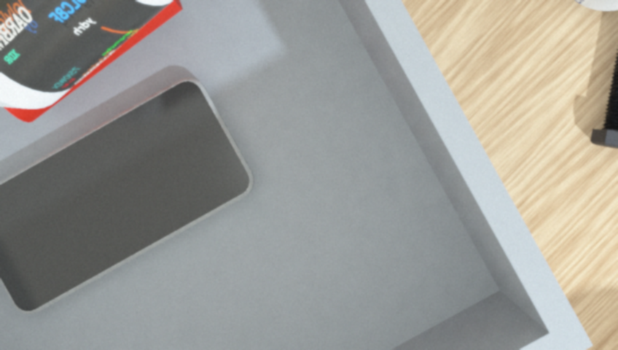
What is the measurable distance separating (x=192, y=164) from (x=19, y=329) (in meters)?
0.14

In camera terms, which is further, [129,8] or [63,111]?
[63,111]

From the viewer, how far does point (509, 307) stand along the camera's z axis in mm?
451

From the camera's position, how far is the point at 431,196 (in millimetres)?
495

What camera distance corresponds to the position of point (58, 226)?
494 millimetres

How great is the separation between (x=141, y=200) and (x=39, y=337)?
10.0 centimetres

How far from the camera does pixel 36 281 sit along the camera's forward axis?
495 millimetres

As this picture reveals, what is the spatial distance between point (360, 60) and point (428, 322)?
6.00 inches

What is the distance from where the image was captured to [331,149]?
496mm

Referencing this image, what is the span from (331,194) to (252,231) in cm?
5.0

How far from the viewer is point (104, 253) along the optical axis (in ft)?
1.62

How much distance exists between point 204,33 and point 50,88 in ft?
0.45

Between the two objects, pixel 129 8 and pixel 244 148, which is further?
pixel 244 148

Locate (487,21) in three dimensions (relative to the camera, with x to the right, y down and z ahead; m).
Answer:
(0.100, -0.086, 0.495)

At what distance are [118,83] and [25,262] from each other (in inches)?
4.46

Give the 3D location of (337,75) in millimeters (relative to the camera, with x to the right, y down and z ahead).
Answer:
(16, -56, 495)

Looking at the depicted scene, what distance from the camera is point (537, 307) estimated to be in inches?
14.90

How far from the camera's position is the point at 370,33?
42.5 cm

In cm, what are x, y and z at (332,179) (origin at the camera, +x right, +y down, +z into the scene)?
(1.3, 0.2, 49.7)

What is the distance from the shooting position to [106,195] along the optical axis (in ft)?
1.62
